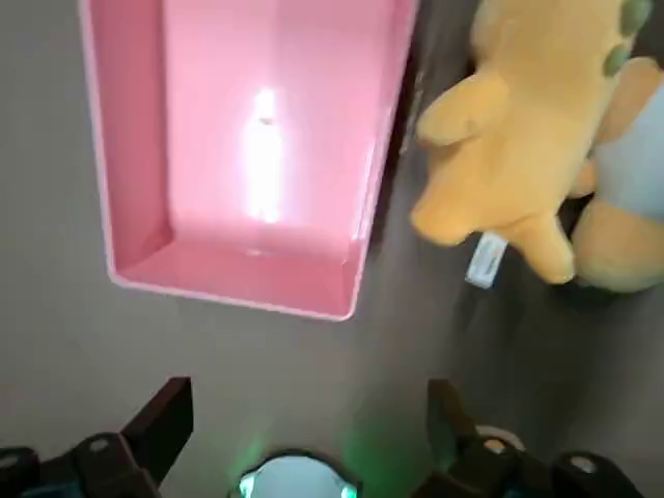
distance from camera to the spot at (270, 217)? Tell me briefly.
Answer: About 46.2 cm from the camera.
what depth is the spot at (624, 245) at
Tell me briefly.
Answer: It's 36.1 cm away.
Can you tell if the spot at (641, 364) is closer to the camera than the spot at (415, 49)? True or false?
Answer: False
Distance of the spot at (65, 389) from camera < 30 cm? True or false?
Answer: False
